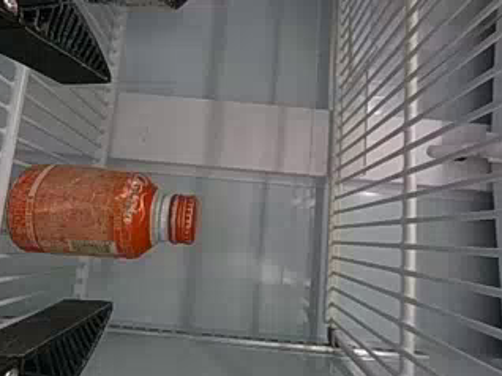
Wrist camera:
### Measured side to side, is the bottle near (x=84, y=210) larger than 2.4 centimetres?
Yes.

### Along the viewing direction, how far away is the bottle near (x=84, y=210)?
Roughly 23.0 centimetres.

